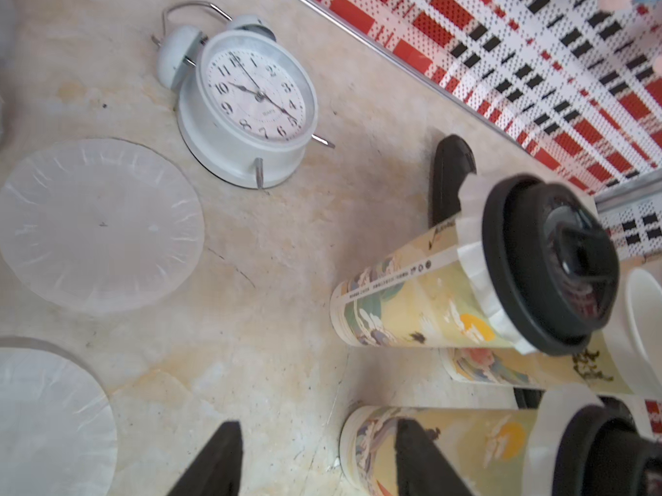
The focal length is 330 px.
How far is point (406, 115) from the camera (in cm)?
44.5
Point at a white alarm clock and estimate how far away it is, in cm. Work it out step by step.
Pixel: (248, 103)
Edges: (176, 115), (299, 64)
Span in pixels = sqrt((299 - 176)^2 + (115 - 64)^2) = 133 px
Real span: about 11.4 cm
Distance = focal length * real span / span in pixels = 330 * 11.4 / 133 = 28.3 cm
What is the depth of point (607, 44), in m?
0.476
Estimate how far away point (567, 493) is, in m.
0.123
